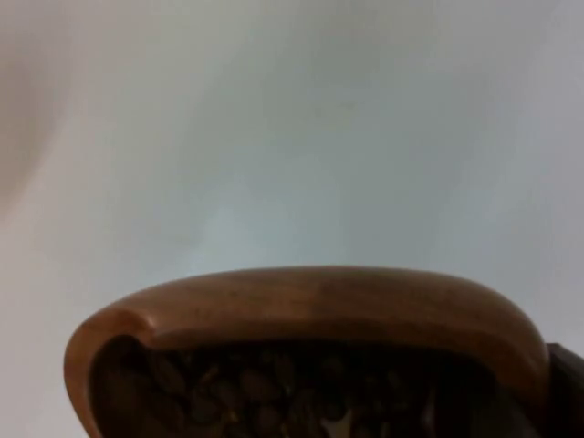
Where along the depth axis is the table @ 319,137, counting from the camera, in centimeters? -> It's roughly 34.6 cm from the lens.
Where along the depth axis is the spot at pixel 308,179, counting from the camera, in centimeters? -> It's roughly 34.8 cm from the lens.
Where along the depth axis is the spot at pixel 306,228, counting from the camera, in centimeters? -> It's roughly 35.2 cm from the lens.
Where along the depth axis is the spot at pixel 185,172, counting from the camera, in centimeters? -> It's roughly 34.2 cm from the lens.
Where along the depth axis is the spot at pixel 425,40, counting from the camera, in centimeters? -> It's roughly 34.4 cm from the lens.
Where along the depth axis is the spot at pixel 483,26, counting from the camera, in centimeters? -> It's roughly 34.5 cm from the lens.
